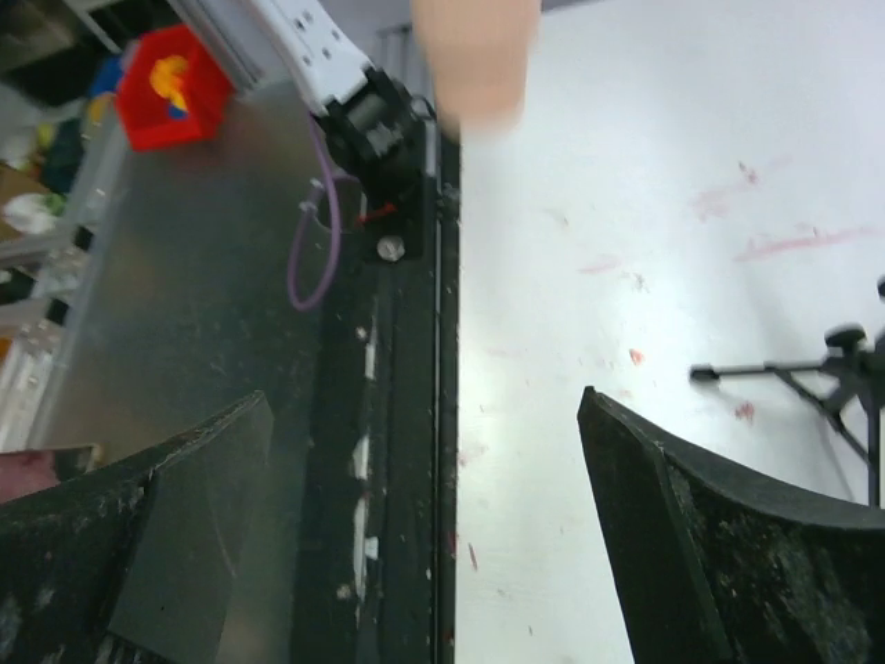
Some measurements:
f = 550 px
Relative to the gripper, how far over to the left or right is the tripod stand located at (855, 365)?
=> right by 25.3 cm
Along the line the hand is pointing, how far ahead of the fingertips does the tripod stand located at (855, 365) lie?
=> 11.1 cm
